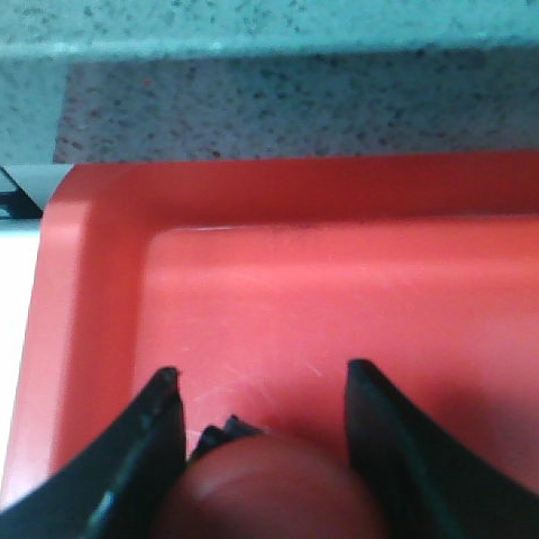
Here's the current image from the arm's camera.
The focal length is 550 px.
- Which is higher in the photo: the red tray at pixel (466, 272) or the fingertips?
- the red tray at pixel (466, 272)
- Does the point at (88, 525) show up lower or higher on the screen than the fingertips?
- lower
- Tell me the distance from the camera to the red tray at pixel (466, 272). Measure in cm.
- 18.2 cm
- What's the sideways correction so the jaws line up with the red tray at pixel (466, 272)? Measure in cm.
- 6.5 cm right
